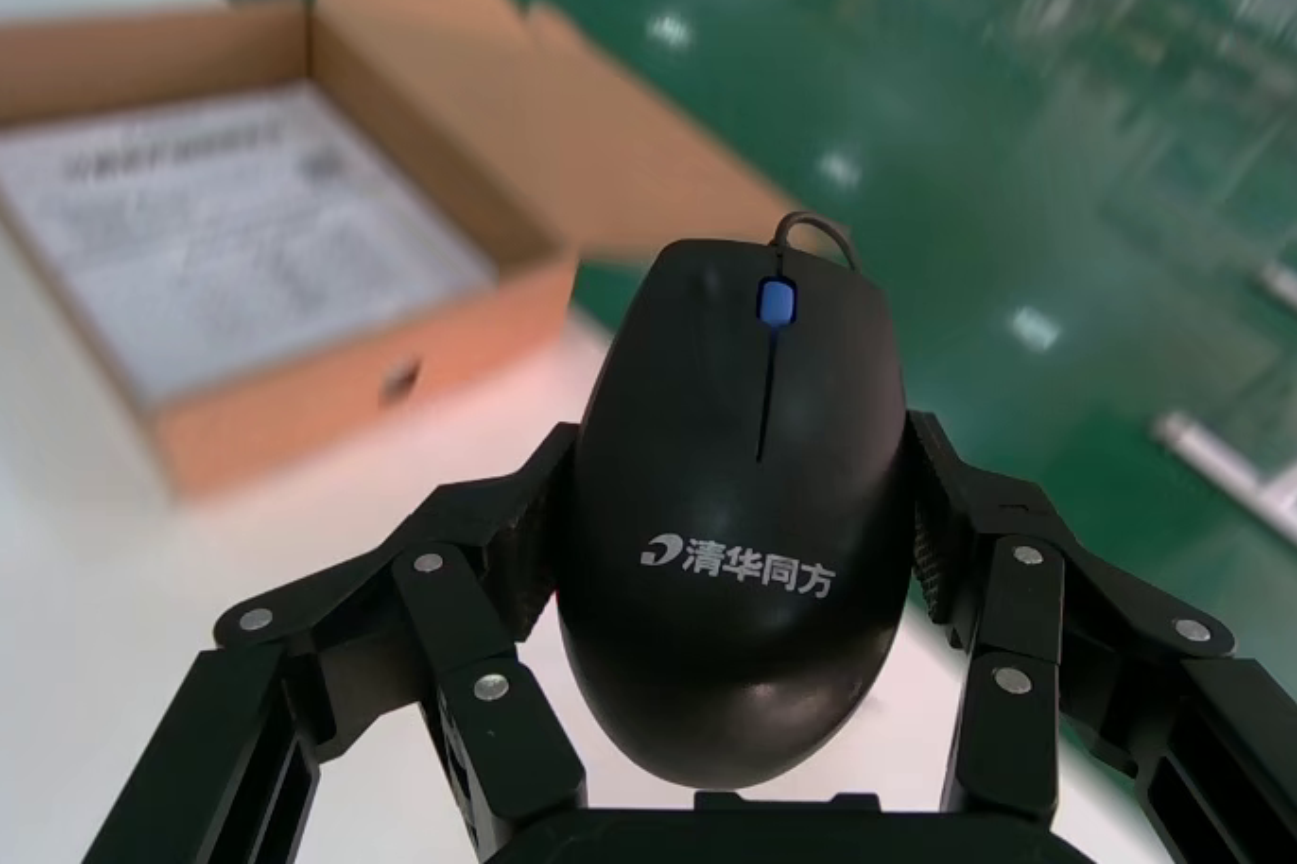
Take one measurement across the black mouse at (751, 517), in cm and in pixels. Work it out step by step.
True span ≈ 5.8 cm
Edges: (568, 490), (912, 542)
Span in pixels = √((912 - 568)² + (542 - 490)²) = 348 px
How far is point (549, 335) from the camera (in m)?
0.41
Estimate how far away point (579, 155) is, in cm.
46.7
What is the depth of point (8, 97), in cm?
37.3
